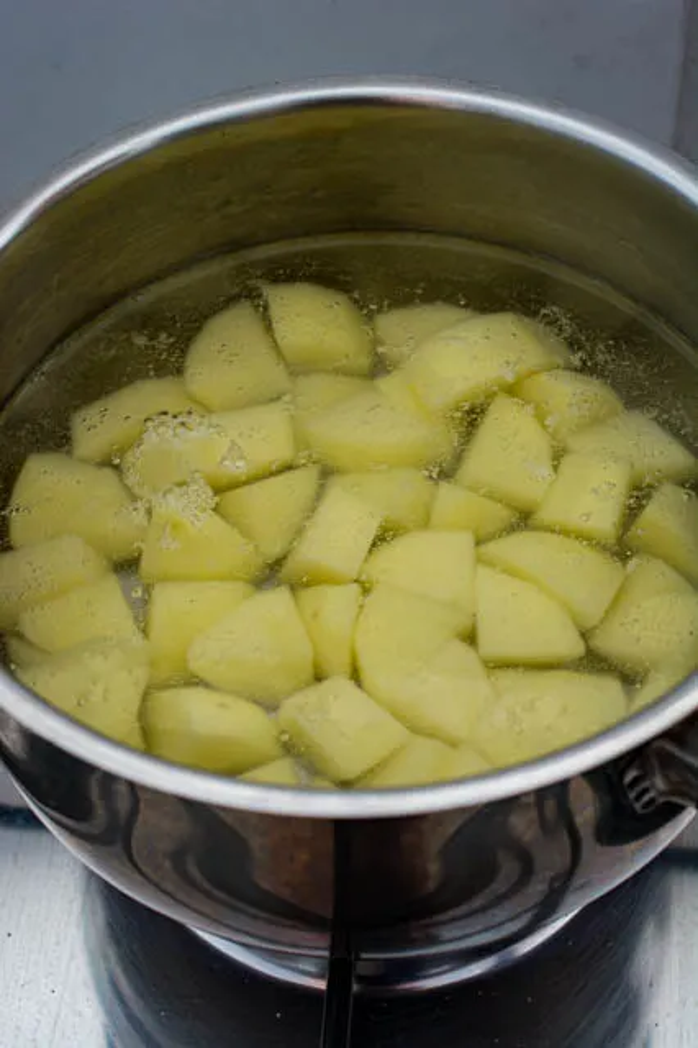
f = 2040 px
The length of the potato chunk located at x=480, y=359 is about 5 centimetres.
